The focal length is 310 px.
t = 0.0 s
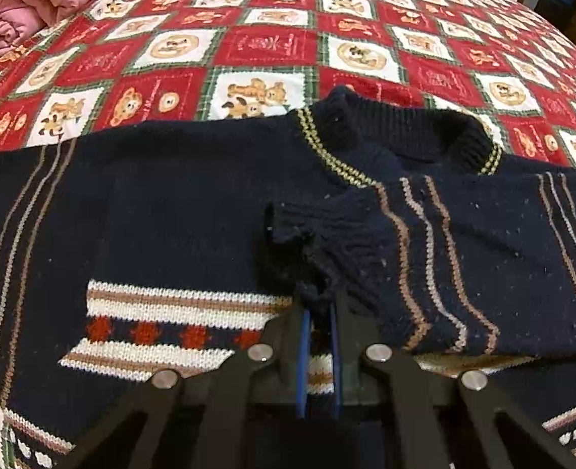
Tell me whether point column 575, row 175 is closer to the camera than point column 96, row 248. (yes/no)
No
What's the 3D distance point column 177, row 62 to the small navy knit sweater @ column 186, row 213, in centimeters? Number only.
17.6
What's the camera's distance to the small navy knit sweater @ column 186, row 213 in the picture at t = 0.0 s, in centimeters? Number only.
16.4
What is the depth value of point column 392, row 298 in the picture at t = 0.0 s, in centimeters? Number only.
14.1
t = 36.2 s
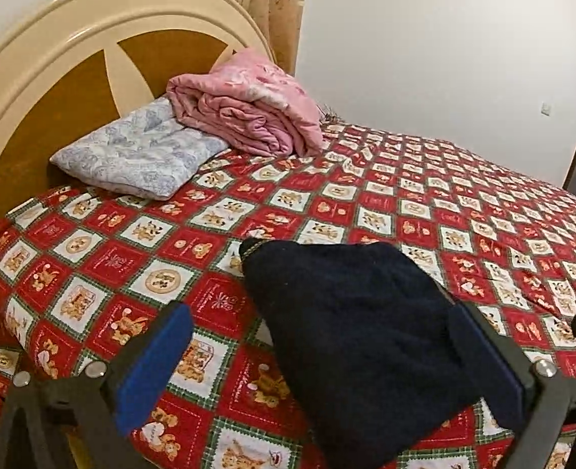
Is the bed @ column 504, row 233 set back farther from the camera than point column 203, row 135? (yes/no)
No
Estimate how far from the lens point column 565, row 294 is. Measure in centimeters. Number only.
46.0
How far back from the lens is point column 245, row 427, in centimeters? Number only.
26.9
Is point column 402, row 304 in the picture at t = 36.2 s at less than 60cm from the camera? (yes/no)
Yes
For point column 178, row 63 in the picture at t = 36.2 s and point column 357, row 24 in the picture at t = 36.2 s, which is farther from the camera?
point column 357, row 24 in the picture at t = 36.2 s
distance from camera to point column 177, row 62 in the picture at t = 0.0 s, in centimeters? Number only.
24.5
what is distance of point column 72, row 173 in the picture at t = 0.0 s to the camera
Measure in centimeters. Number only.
18.1
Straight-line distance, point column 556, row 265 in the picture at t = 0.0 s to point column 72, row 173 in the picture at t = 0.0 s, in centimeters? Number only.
35.3
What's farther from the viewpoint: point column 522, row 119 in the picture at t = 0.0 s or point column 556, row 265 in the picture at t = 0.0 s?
point column 522, row 119 in the picture at t = 0.0 s
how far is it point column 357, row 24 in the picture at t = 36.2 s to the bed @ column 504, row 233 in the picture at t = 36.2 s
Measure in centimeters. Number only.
177.8
